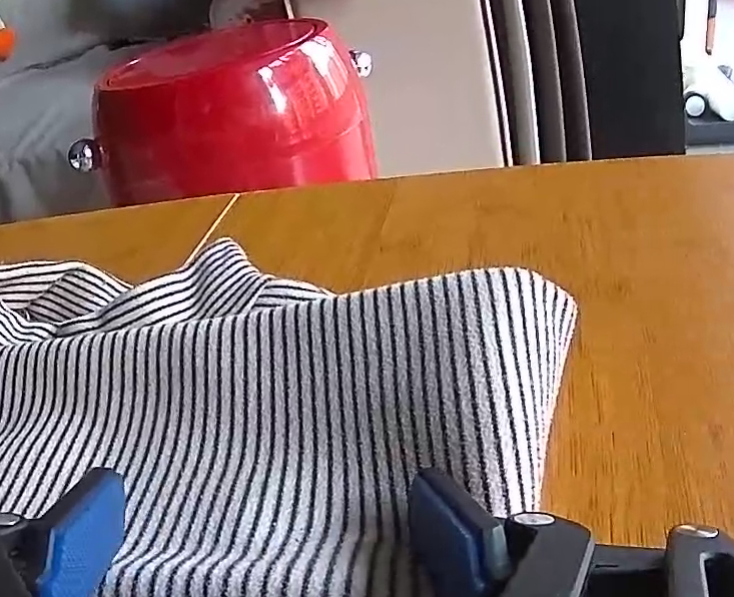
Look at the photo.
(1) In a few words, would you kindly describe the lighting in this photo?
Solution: Bright, with shiny reflections.
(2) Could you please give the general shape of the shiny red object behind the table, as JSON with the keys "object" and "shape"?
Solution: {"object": "shiny red object", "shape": "roughly cylindrical"}
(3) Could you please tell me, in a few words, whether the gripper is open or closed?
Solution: It is open.
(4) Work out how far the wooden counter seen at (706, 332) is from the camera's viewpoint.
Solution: 22.5 centimetres
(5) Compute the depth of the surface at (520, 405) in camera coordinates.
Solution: 15.2 centimetres
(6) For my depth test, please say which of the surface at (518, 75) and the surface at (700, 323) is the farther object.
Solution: the surface at (518, 75)
